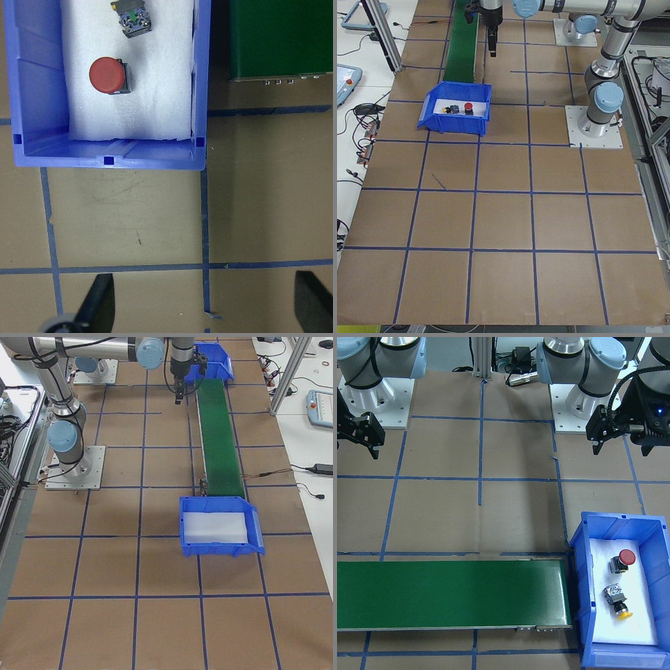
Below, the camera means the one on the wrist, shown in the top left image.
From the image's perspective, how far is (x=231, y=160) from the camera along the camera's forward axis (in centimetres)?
47.5

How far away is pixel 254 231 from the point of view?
0.494 meters

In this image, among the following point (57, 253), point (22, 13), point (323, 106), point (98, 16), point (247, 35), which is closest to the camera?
point (22, 13)

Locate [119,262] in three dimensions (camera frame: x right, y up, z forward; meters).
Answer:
(-0.075, -0.152, 0.515)

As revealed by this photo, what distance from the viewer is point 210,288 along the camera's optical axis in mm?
516

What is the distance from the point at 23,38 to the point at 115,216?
27.5cm

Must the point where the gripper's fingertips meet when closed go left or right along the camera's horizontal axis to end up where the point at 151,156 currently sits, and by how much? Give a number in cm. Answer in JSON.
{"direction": "left", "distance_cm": 3.4}

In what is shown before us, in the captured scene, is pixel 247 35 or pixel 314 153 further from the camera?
pixel 314 153

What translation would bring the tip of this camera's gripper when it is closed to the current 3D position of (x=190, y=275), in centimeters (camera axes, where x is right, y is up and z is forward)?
(2.0, -11.6, 35.4)

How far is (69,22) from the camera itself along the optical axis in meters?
0.419

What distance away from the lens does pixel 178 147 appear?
411mm

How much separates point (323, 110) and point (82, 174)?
0.365 meters

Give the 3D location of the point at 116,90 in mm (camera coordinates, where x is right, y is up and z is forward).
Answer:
(-55, 84, 357)

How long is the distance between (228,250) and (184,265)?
7.2cm

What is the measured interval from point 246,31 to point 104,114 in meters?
0.207

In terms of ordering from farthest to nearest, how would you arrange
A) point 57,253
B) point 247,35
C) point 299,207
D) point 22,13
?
point 57,253, point 299,207, point 247,35, point 22,13

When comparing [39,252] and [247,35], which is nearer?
[247,35]

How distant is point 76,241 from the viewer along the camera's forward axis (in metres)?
0.512

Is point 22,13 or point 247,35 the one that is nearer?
point 22,13

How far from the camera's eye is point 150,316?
532 mm

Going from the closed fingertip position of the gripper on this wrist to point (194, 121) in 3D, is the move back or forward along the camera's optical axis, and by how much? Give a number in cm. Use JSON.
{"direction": "forward", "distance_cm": 17.9}

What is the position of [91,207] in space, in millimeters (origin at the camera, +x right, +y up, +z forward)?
(-115, -64, 500)

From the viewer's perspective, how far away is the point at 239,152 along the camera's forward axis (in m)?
0.472

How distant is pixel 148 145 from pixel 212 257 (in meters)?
0.214

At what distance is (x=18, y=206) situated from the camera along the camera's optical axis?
505 millimetres

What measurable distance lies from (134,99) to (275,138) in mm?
211

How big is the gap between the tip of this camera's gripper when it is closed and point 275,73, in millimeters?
295
